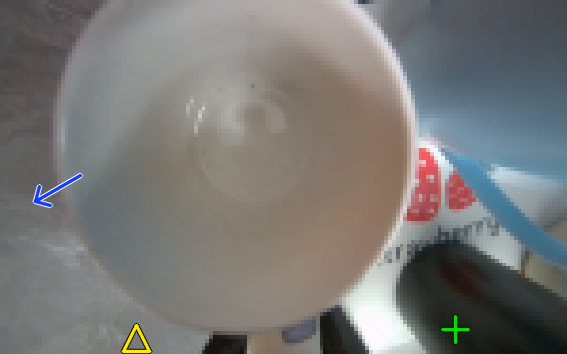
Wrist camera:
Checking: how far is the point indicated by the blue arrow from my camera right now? roughly 13.4 cm
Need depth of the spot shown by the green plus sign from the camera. roughly 12.7 cm
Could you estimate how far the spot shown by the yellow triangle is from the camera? roughly 16.5 cm
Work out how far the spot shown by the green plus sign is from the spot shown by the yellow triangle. roughly 21.6 cm
